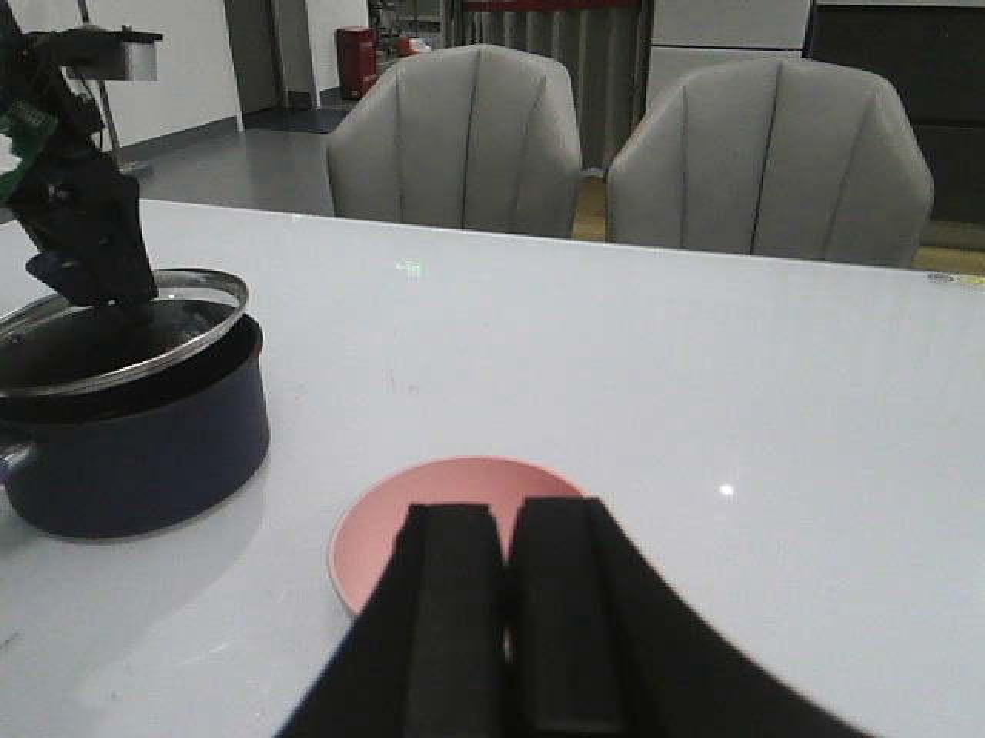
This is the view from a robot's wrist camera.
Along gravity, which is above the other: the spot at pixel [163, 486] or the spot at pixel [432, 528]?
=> spot at pixel [432, 528]
